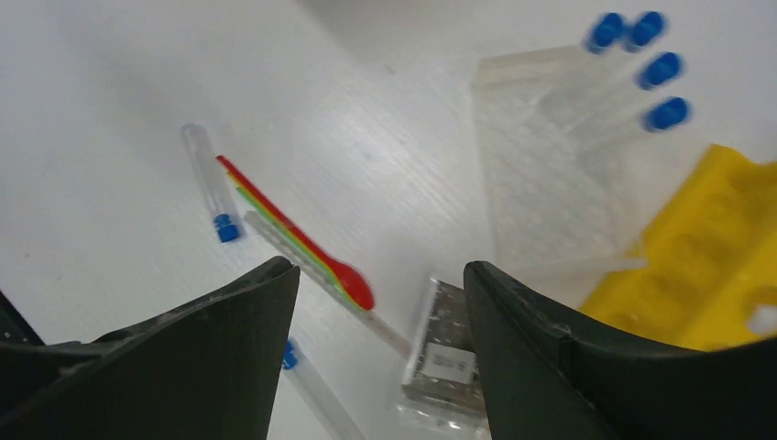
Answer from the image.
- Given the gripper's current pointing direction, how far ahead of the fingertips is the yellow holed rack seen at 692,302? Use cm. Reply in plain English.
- In the pointing direction, the distance still to close between the jaws and the yellow holed rack seen at 692,302 is 3 centimetres.
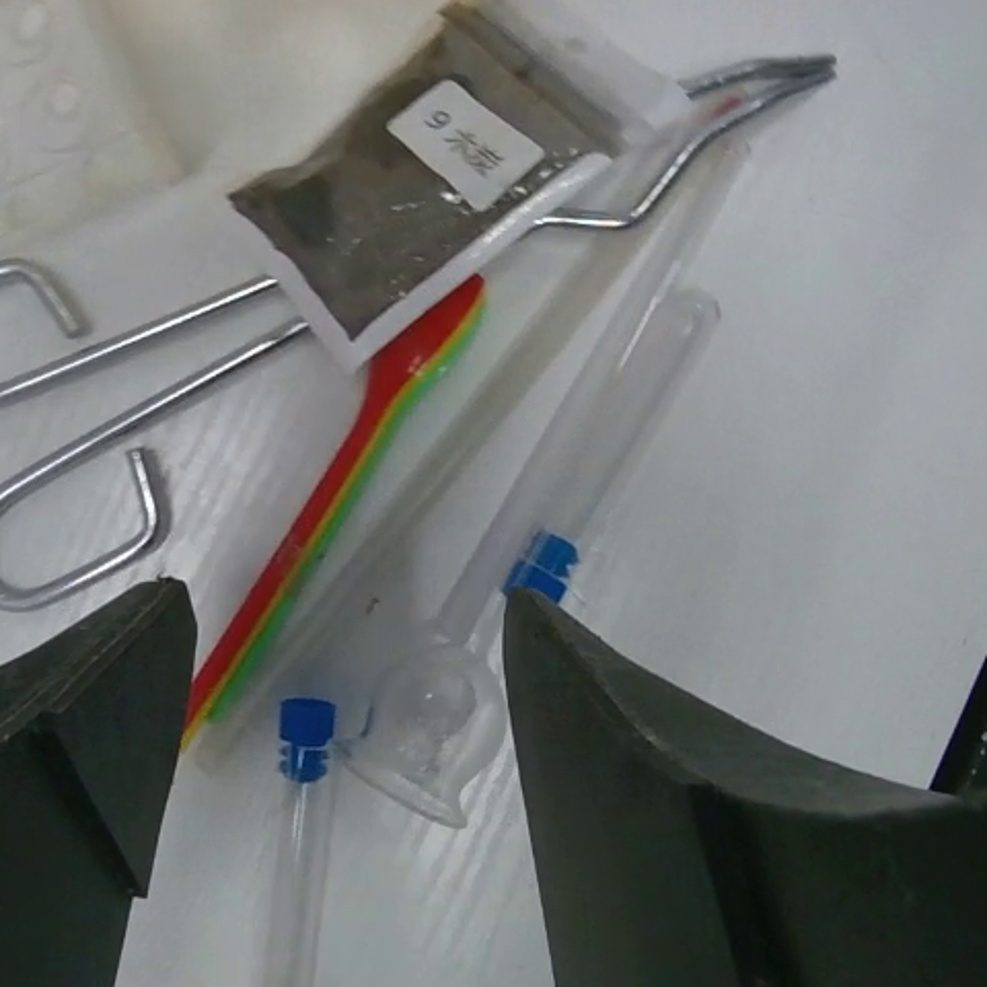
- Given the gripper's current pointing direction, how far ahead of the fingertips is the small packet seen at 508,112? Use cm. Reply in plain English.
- In the pointing direction, the distance still to close between the jaws and the small packet seen at 508,112 is 11 centimetres.
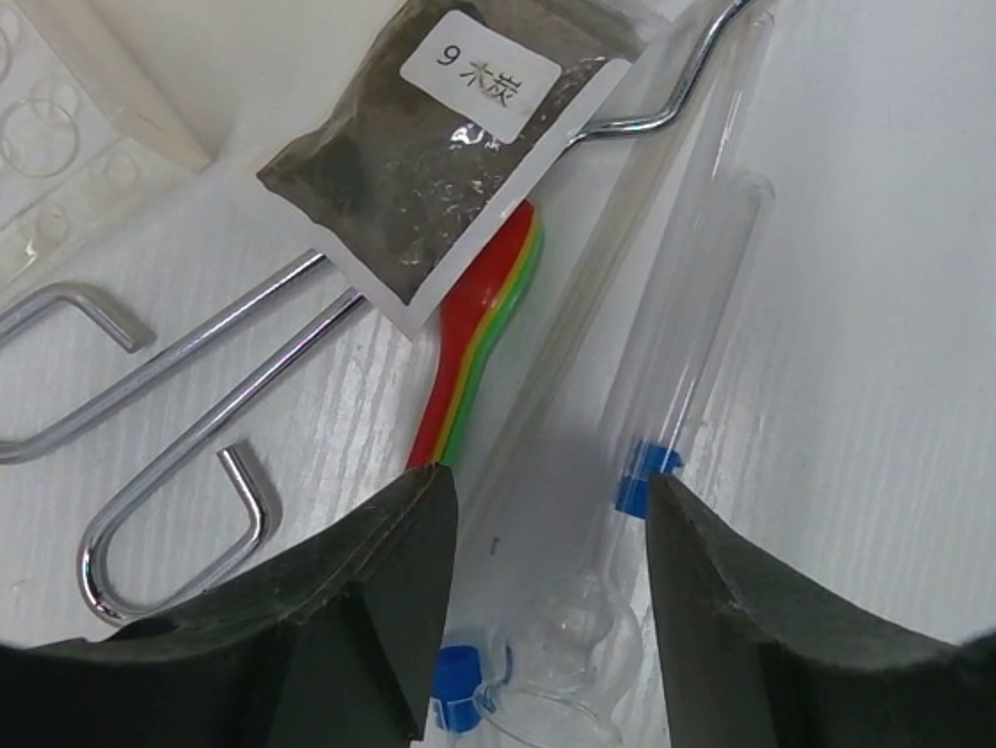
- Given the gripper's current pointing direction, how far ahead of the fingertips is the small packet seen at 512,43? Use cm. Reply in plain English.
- In the pointing direction, the distance still to close between the jaws and the small packet seen at 512,43 is 8 centimetres.
